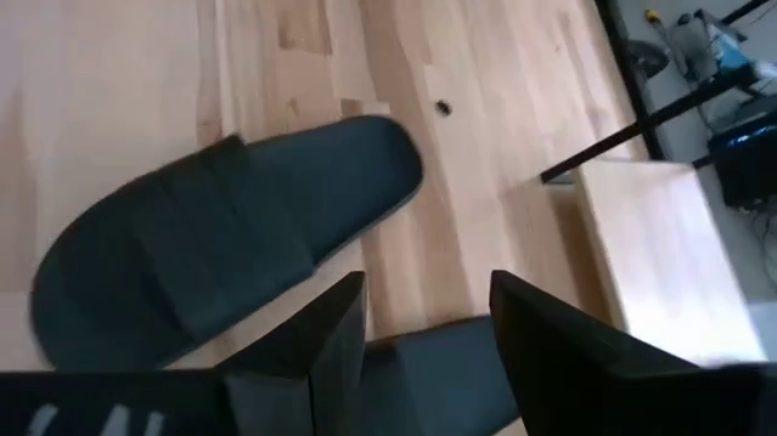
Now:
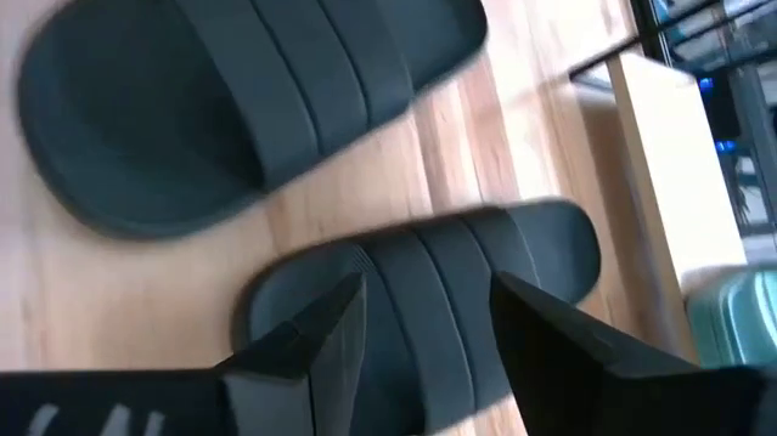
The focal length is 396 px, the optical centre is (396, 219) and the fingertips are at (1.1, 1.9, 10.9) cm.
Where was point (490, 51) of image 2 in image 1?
[446, 168]
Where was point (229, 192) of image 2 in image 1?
[171, 346]
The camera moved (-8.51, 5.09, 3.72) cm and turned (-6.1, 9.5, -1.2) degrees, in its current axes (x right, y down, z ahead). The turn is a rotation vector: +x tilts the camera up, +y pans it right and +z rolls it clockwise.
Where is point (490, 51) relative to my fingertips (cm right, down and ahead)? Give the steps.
Match in image 1: (446, 168)
Lens distortion: small
Without the rotation = (446, 168) rotated by (6.1, -9.5, 1.2) degrees = (382, 125)
Shift in x = 382 - 490 = -108 px
Pixels from centre = 382 - 396 = -14 px
Depth = (focal length * move right - pixels from centre * move ahead) / shift = (396 * (-8.51) - (-14) * 3.72) / (-108) = (-3369.96 - (-52.08)) / (-108) = -3317.88 / (-108) = 30.7 cm
Right of the camera = (x - centre x) * depth / focal length = (490 - 396) * 30.7 / 396 = 7.3 cm
Down from the camera = (y - centre y) * depth / focal length = (51 - 219) * 30.7 / 396 = -13.0 cm
From the fingertips = (right, down, depth) - fingertips = (7.3, -13.0, 30.7) - (1.1, 1.9, 10.9) = (6.2, -14.9, 19.8) cm
If I closed now, would that point be between the fingertips? no
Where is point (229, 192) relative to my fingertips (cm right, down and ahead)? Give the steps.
Match in image 1: (171, 346)
Lens distortion: small
Without the rotation = (171, 346) rotated by (6.1, -9.5, 1.2) degrees = (80, 307)
Shift in x = 80 - 229 = -149 px
Pixels from centre = 80 - 396 = -316 px
Depth = (focal length * move right - pixels from centre * move ahead) / shift = (396 * (-8.51) - (-316) * 3.72) / (-149) = (-3369.96 - (-1175.52)) / (-149) = -2194.44 / (-149) = 14.7 cm
Right of the camera = (x - centre x) * depth / focal length = (229 - 396) * 14.7 / 396 = -6.2 cm
Down from the camera = (y - centre y) * depth / focal length = (192 - 219) * 14.7 / 396 = -1.0 cm
From the fingertips = (right, down, depth) - fingertips = (-6.2, -1.0, 14.7) - (1.1, 1.9, 10.9) = (-7.3, -2.9, 3.8) cm
If I closed now, would that point be between the fingertips? no
